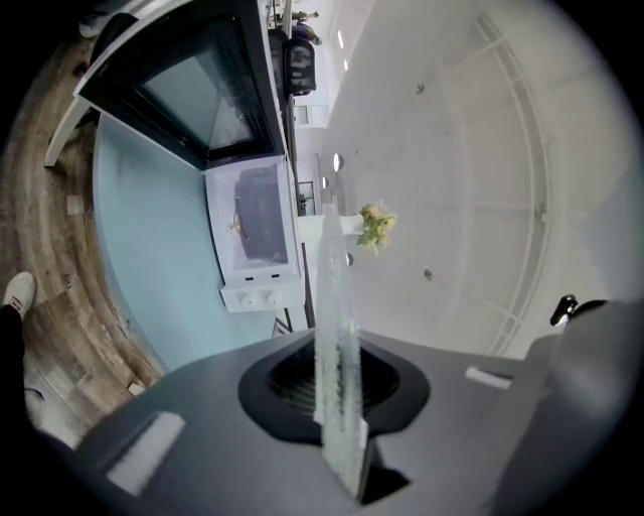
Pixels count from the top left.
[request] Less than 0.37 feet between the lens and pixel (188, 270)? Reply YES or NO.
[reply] NO
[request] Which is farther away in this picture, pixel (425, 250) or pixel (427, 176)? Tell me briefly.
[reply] I'd go with pixel (425, 250).
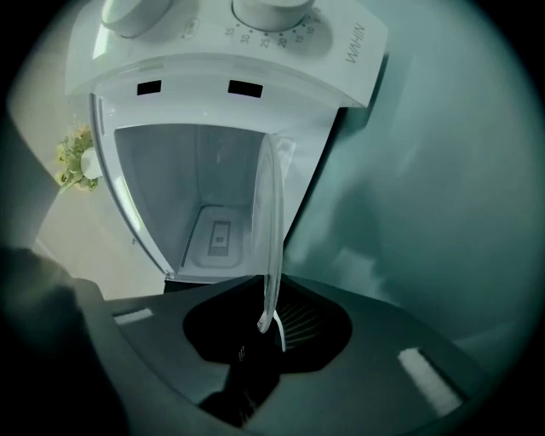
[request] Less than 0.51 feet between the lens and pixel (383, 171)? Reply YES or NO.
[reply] YES
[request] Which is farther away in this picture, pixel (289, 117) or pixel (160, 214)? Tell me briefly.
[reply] I'd go with pixel (160, 214).
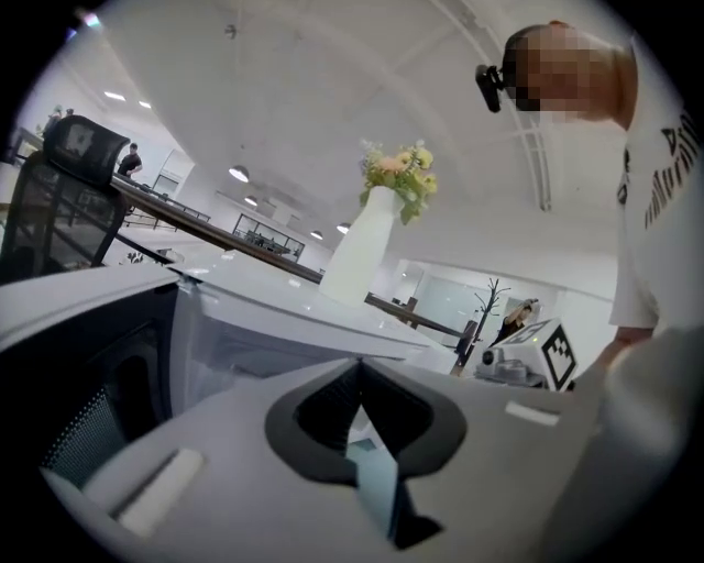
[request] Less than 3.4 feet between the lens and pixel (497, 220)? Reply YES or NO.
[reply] NO
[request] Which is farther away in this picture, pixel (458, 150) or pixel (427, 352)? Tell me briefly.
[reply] I'd go with pixel (458, 150).
